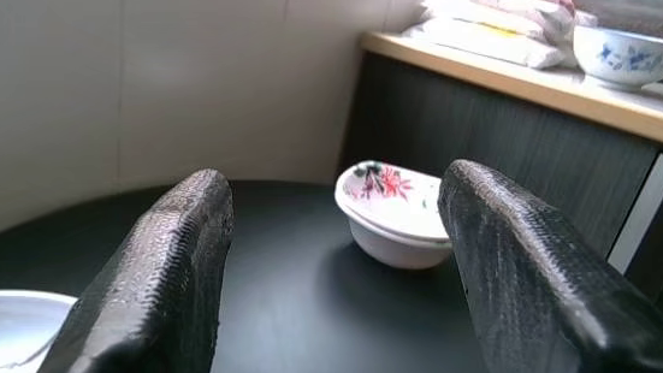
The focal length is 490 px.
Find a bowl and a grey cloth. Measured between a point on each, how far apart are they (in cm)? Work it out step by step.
Bowl: pixel (622, 60), depth ≈ 53.7 cm
Grey cloth: pixel (520, 279), depth ≈ 6.8 cm
Offset across the image ≈ 35.0 cm
Depth offset = 53.7 − 6.8 = 46.9 cm
Distance = √(offset across the image² + depth offset²) = √(35.0² + 46.9²) = 58.5 cm
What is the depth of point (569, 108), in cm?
51.9
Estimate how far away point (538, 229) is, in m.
0.07
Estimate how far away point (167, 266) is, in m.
0.07
